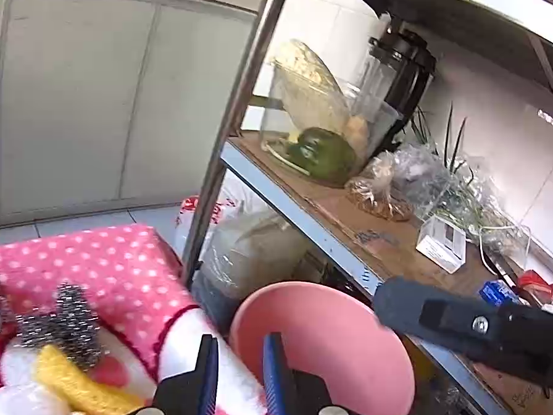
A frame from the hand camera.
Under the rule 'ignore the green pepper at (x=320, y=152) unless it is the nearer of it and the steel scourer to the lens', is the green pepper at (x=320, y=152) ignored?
yes

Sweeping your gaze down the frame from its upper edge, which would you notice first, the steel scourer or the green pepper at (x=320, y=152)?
the green pepper

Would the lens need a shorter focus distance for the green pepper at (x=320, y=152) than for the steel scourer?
no

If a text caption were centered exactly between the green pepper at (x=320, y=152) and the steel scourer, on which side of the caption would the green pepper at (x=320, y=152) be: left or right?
right

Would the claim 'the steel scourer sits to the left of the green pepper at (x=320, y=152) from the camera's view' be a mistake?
no

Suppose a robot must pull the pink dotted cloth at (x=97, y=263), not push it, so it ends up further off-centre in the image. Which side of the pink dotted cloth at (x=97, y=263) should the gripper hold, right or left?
left

